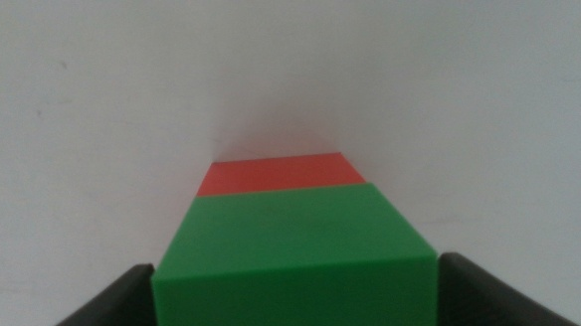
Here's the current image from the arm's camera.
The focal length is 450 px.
In the end effector's frame, what displacement reaches the green cube in inches? Roughly is fine. Format: JSON Count left and up and forward as positive.

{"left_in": 0, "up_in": 1, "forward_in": -1}

